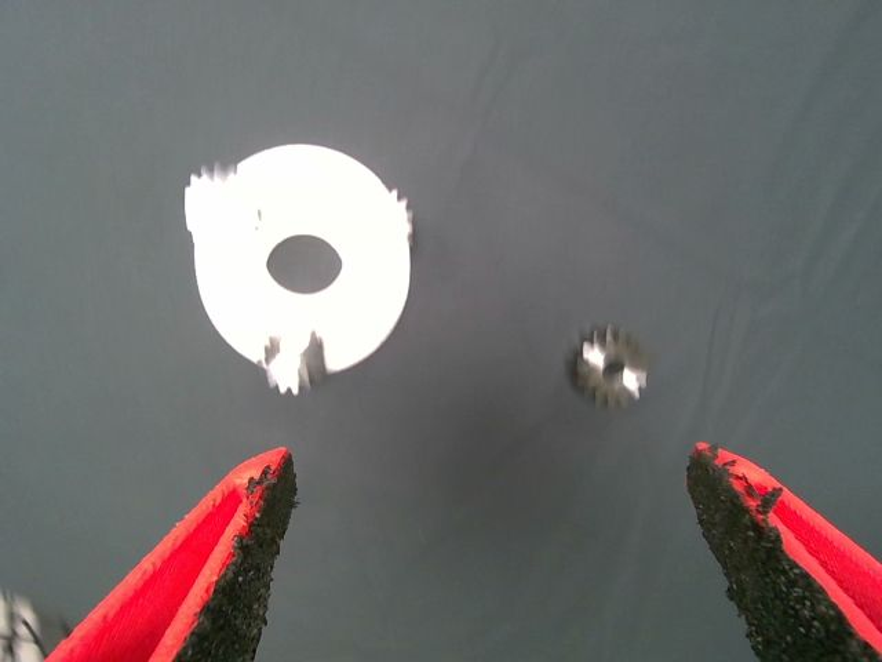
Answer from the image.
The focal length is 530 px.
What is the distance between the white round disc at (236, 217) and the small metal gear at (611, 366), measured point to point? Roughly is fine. 27 centimetres
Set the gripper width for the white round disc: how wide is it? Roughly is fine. 14 centimetres
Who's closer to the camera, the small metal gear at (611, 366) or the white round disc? The white round disc
